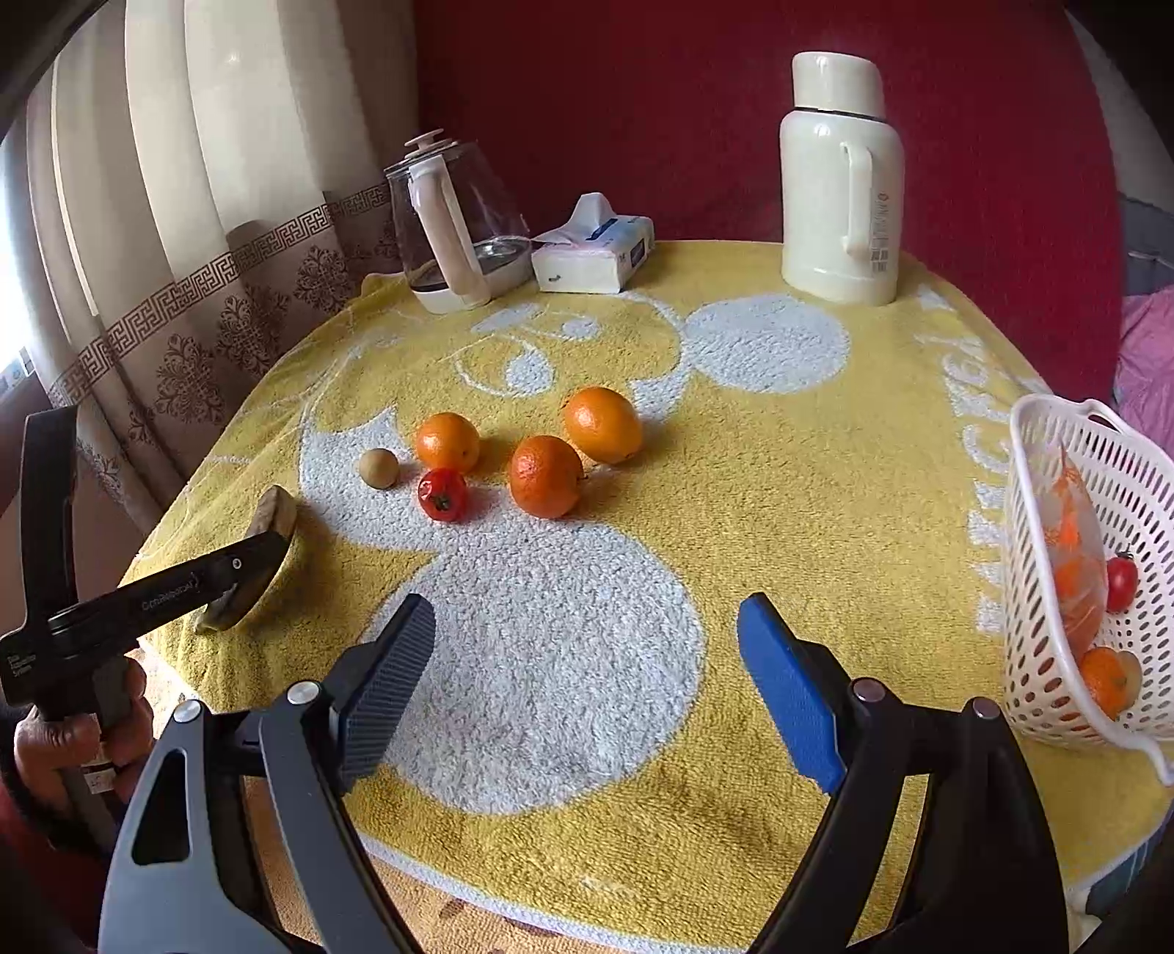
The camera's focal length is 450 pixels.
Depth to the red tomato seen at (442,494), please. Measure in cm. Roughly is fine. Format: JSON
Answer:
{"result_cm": 22}
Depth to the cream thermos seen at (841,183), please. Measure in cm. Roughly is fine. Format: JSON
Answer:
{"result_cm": 27}
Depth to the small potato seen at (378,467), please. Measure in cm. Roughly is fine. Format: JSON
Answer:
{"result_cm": 26}
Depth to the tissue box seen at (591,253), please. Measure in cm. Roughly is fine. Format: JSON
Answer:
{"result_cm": 39}
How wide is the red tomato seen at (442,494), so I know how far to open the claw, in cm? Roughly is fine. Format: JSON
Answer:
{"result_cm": 3}
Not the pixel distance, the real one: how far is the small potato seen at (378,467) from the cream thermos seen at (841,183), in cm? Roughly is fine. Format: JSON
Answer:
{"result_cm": 42}
